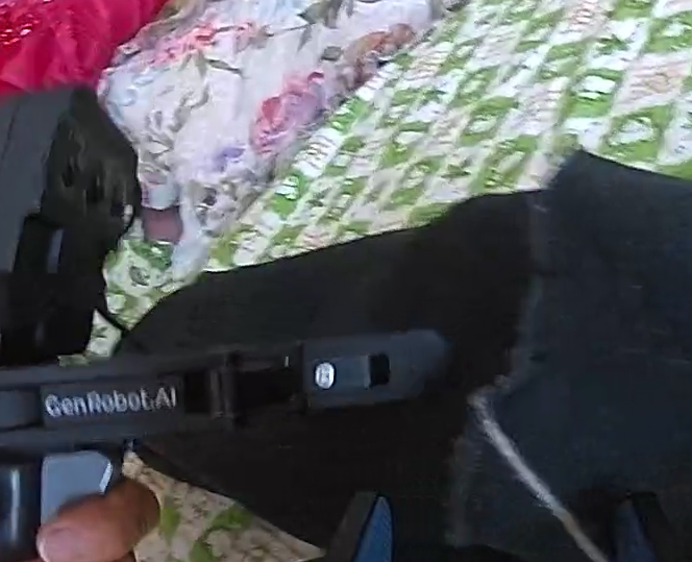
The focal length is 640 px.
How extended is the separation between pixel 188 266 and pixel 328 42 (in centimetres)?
24.2

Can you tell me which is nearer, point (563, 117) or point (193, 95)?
point (563, 117)

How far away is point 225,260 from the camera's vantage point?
519mm

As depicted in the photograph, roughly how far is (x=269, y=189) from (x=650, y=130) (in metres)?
0.351

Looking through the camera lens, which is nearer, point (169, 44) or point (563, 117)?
point (563, 117)

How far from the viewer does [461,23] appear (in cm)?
51.2

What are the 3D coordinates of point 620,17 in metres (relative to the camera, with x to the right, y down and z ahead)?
(0.155, -0.163, 0.339)

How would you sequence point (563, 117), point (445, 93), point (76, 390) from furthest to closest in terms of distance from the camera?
point (445, 93) → point (563, 117) → point (76, 390)

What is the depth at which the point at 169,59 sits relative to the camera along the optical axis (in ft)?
1.935

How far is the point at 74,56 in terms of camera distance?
1.796 feet

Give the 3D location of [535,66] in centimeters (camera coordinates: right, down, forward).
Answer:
(11.3, -13.8, 37.8)

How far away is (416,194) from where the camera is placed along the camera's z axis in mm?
380

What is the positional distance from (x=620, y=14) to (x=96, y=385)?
1.145 feet

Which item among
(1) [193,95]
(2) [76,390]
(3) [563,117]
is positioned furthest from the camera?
(1) [193,95]

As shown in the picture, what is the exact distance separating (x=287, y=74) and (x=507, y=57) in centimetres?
24.1

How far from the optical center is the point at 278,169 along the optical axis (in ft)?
1.848

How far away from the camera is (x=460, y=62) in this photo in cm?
46.3

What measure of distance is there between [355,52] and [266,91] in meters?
0.090

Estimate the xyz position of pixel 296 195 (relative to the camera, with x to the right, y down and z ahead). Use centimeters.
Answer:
(-4.0, -6.6, 50.2)

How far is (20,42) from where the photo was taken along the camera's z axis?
57.7cm

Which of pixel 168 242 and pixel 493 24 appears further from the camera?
pixel 168 242

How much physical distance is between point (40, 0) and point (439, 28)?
1.376ft

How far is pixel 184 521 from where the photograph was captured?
0.939 feet
